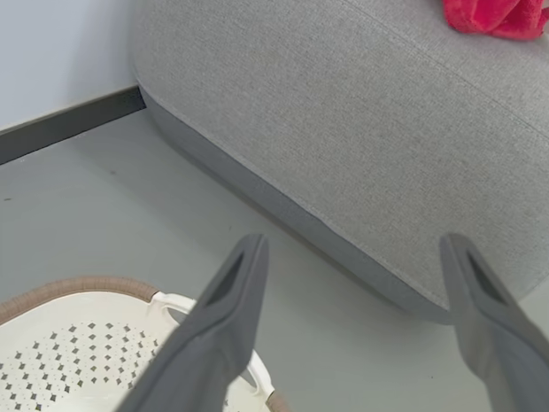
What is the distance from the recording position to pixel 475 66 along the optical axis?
1.152 ft

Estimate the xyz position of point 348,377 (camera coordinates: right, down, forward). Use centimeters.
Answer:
(8.2, 19.1, 48.7)

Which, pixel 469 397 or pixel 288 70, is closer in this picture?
pixel 288 70

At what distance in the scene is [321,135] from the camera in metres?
0.429

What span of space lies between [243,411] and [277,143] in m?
0.258

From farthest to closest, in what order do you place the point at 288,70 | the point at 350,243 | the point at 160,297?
the point at 350,243
the point at 288,70
the point at 160,297

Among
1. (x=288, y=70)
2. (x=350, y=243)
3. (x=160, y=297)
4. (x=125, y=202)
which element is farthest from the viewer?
(x=125, y=202)

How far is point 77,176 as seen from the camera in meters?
0.581

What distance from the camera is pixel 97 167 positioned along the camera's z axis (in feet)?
1.958

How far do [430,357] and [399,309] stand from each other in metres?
0.070

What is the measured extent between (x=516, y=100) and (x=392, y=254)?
202mm

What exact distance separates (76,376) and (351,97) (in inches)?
12.87

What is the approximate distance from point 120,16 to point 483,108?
1.432 ft

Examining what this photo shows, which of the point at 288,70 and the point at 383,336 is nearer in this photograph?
the point at 288,70

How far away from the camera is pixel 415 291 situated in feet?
1.560

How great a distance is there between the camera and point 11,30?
464 mm

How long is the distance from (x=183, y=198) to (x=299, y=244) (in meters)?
0.163

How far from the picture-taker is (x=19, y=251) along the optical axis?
0.497 m

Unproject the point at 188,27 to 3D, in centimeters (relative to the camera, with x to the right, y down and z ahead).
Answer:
(-8.9, -18.4, 46.5)

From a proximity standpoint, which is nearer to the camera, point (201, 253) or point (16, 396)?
point (16, 396)

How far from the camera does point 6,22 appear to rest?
17.82 inches

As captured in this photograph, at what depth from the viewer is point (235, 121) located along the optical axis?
48.9cm

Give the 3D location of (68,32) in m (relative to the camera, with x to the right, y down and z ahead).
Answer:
(-0.224, -0.191, 0.513)
